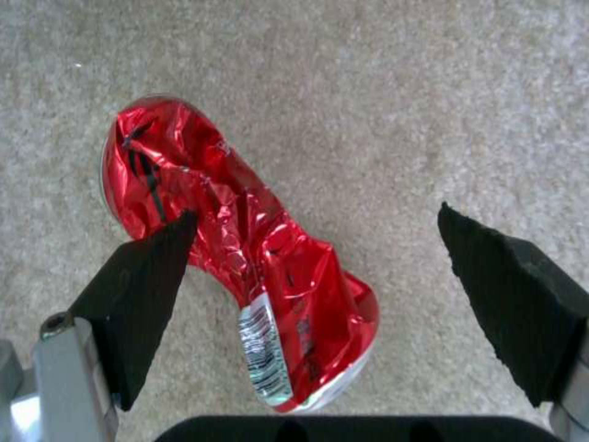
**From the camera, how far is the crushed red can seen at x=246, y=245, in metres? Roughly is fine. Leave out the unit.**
0.12

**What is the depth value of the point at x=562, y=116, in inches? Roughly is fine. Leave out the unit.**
6

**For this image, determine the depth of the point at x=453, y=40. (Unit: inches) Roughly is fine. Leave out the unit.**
7

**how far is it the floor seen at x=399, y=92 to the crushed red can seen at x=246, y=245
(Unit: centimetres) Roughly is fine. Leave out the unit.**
11

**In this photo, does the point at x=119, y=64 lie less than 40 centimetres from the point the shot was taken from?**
Yep

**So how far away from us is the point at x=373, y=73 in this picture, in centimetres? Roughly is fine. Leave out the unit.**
17

